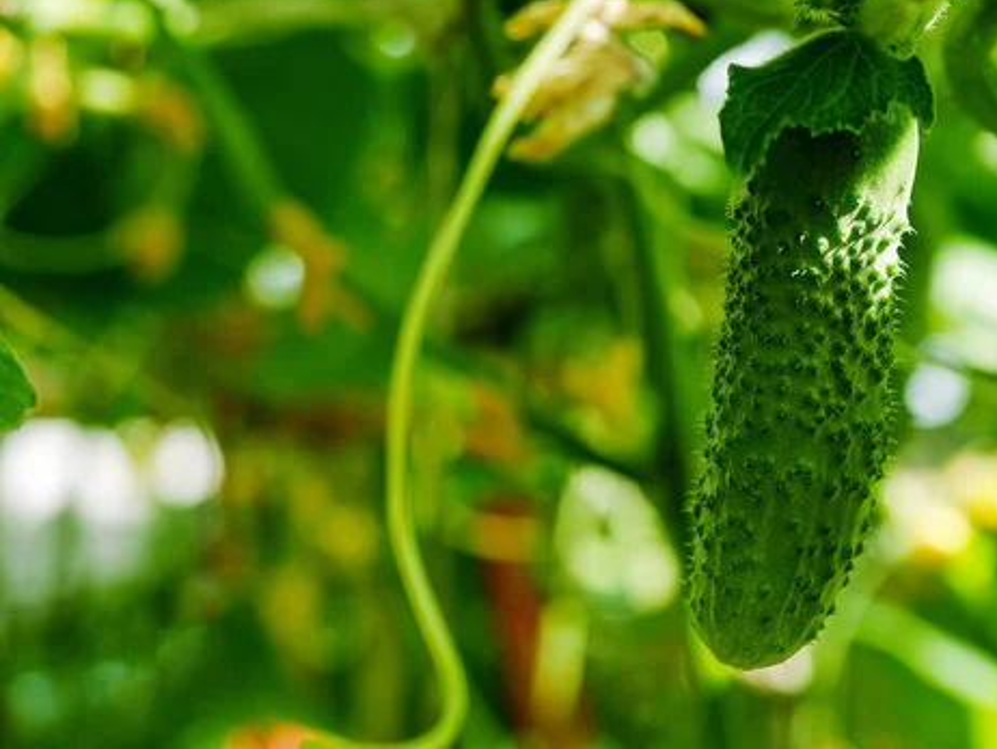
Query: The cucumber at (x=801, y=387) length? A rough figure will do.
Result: 4 inches
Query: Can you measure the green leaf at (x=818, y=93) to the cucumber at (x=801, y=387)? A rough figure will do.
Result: 2 inches
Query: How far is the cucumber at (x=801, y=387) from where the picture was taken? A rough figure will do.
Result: 16 inches
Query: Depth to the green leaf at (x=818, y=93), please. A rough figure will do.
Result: 16 inches
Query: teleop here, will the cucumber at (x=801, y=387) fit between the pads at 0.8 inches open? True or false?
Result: false
